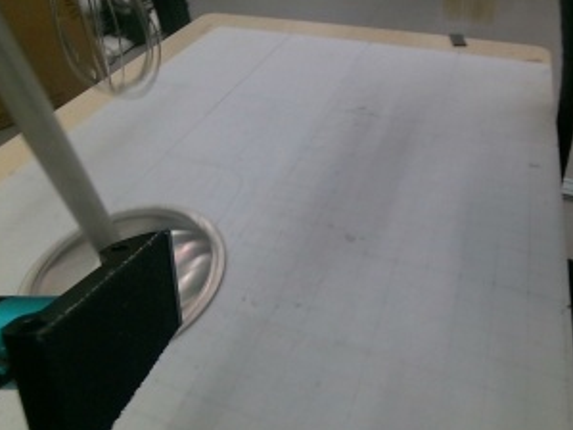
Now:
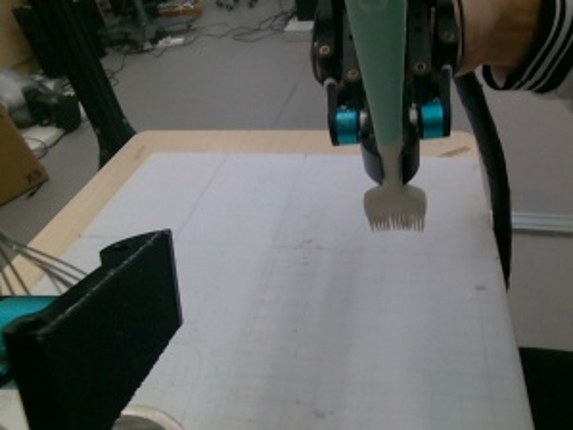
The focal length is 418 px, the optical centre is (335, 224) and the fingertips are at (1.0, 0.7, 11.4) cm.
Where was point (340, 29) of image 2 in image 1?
out of view
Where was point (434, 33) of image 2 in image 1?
out of view
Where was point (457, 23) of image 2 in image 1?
out of view
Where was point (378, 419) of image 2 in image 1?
[409, 250]
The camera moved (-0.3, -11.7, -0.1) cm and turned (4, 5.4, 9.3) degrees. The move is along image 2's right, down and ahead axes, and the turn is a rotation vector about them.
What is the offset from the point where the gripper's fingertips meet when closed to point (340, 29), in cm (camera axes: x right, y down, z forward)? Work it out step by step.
Match in image 1: out of view, so can't triangulate
Estimated depth ≈ 21.3 cm
Right of the camera = (x - centre x) * depth / focal length = (340 - 335) * 21.3 / 418 = 0.3 cm
Down from the camera = (y - centre y) * depth / focal length = (29 - 224) * 21.3 / 418 = -9.9 cm
Offset = (right, down, depth) - fingertips = (0.3, -9.9, 21.3) - (1.0, 0.7, 11.4) = (-0.7, -10.6, 9.9) cm
Between the fingers? no
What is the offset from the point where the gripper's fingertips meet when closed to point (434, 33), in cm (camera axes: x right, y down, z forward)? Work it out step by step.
Match in image 1: out of view, so can't triangulate
Estimated depth ≈ 20.4 cm
Right of the camera = (x - centre x) * depth / focal length = (434 - 335) * 20.4 / 418 = 4.8 cm
Down from the camera = (y - centre y) * depth / focal length = (33 - 224) * 20.4 / 418 = -9.3 cm
Offset = (right, down, depth) - fingertips = (4.8, -9.3, 20.4) - (1.0, 0.7, 11.4) = (3.8, -10.0, 9.0) cm
Between the fingers? no
